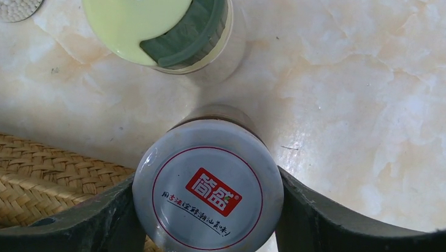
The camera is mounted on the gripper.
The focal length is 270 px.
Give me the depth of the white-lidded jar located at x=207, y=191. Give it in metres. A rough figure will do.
Somewhere near 0.10 metres.
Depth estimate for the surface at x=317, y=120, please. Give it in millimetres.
I'd estimate 192 millimetres.
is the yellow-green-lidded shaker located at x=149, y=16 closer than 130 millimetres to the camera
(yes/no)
Yes.
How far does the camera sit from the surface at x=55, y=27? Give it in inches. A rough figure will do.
8 inches from the camera.
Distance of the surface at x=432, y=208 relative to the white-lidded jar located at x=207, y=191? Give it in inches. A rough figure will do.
My estimate is 8 inches.
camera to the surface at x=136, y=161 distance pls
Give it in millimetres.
The camera is 207 millimetres from the surface at x=136, y=161.
